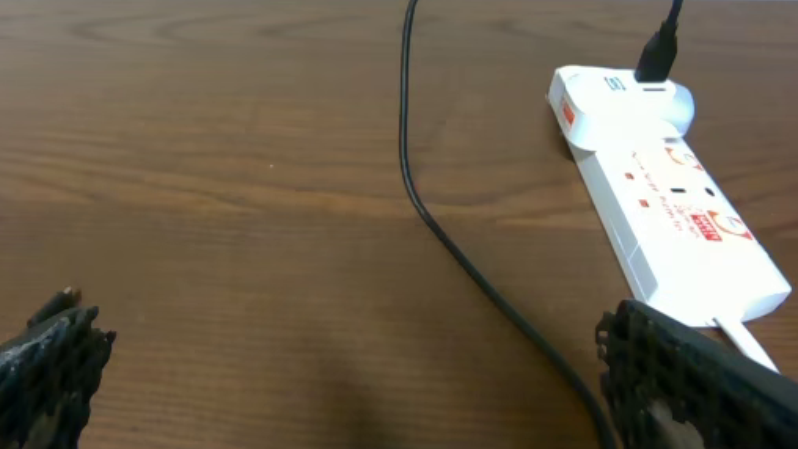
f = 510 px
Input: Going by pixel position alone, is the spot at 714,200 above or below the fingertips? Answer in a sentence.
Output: In the picture, the spot at 714,200 is above the fingertips.
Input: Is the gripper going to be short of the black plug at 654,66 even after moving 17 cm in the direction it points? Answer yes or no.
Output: yes
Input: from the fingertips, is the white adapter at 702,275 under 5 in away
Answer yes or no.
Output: no
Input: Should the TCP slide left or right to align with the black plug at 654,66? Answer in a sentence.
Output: In this image, the black plug at 654,66 sits on the gripper's right.
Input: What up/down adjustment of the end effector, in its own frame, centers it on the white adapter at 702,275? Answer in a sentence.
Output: In the gripper's frame, the vertical correction needed to align with the white adapter at 702,275 is 7.0 cm down.
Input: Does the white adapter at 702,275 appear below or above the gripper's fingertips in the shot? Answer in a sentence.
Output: In the shot, the white adapter at 702,275 is above the gripper's fingertips.
